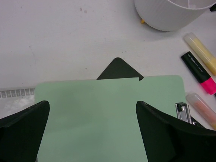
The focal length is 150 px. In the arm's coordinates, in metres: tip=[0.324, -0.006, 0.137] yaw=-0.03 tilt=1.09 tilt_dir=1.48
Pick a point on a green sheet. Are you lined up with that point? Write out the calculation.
Green sheet: at (108, 120)
Spot straight below the gripper: (87, 110)
Offset right in the image ≈ 0.040 m
Offset up in the image ≈ -0.019 m
Image right, in the arm's axes = (cos(yaw), sin(yaw)) = (cos(-0.03), sin(-0.03)) = (1.000, -0.030)
Image up, in the arm's axes = (-sin(yaw), cos(yaw)) = (0.030, 1.000)
Move = offset right × image right + offset up × image up = 0.040 × (1.000, -0.030) + (-0.019) × (0.030, 1.000) = (0.039, -0.020) m
New position = tip + move = (0.324, -0.006) + (0.039, -0.020) = (0.363, -0.026) m
Distance to move = √(0.039² + (-0.020)²) = 0.044 m
Lined up (within 0.02 m)? 0.044 ≥ 0.02, so no
